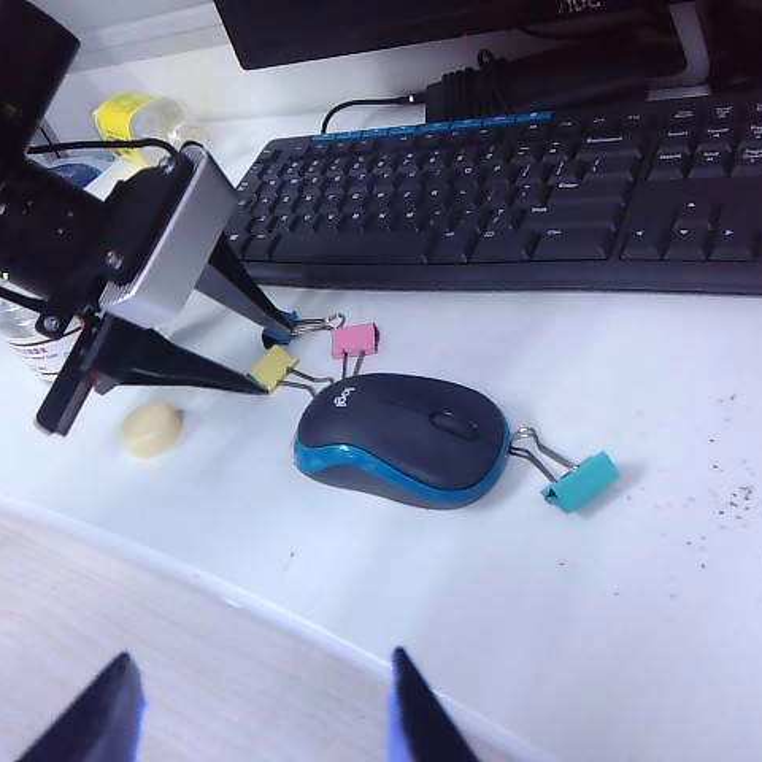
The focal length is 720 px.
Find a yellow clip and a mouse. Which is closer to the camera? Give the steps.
Yellow clip: at (275, 364), depth ≈ 41.1 cm
Mouse: at (416, 440), depth ≈ 29.7 cm
Depths: 29.7 < 41.1
Answer: mouse
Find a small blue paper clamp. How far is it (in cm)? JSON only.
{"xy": [586, 477], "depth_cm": 27.5}
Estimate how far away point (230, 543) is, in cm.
33.0
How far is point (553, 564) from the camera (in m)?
0.267
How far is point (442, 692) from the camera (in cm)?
24.7
